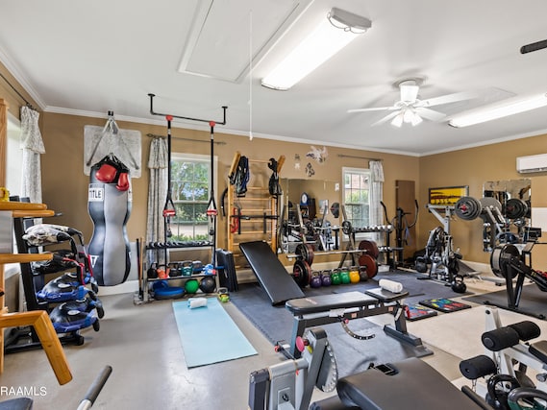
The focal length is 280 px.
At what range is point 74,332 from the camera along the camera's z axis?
2.84m

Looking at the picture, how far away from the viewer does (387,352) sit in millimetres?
2740

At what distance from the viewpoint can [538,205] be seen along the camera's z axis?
18.0ft

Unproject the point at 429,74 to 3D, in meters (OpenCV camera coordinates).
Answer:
(1.70, -1.43, 3.13)

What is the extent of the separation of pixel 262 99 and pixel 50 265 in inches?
125

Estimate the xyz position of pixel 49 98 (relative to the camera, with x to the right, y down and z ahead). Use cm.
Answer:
(-312, -148, 389)

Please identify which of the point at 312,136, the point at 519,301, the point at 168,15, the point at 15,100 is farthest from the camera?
the point at 312,136

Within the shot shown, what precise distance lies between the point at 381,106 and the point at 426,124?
4.74 feet

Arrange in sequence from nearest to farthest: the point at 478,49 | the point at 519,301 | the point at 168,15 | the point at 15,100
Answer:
the point at 168,15 < the point at 478,49 < the point at 15,100 < the point at 519,301

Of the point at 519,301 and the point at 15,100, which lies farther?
the point at 519,301

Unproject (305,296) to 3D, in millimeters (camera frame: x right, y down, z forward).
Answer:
(487, 1412, 4387)

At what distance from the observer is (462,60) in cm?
284

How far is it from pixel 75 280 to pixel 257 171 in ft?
11.7

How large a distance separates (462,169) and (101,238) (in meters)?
7.44

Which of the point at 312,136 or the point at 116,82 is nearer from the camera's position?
the point at 116,82

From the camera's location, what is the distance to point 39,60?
288 cm

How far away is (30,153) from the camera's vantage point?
3.42 metres

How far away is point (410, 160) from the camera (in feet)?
25.2

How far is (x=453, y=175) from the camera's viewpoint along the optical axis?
6.91 metres

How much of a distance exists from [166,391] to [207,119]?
3966 millimetres

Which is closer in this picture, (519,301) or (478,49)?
(478,49)

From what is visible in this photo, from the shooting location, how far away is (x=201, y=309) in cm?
383

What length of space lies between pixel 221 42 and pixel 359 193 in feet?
17.3
